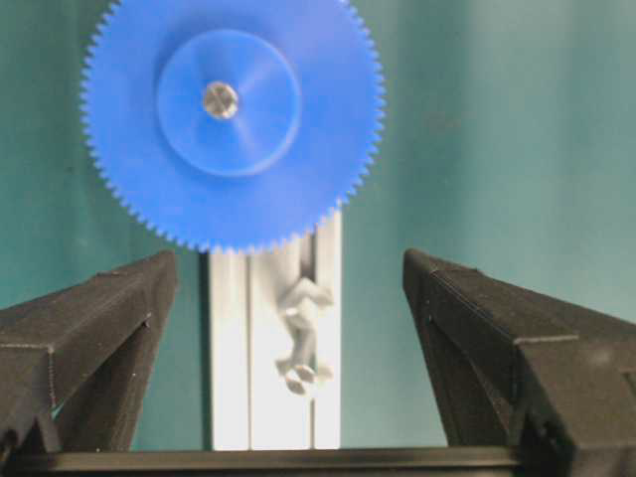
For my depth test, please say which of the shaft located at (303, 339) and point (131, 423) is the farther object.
shaft located at (303, 339)
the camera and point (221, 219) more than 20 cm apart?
yep
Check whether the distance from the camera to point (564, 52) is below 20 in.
yep
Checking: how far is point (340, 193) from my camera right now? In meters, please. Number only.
0.261
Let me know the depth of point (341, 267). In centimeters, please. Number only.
31.9
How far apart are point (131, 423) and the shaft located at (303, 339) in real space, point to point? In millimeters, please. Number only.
157
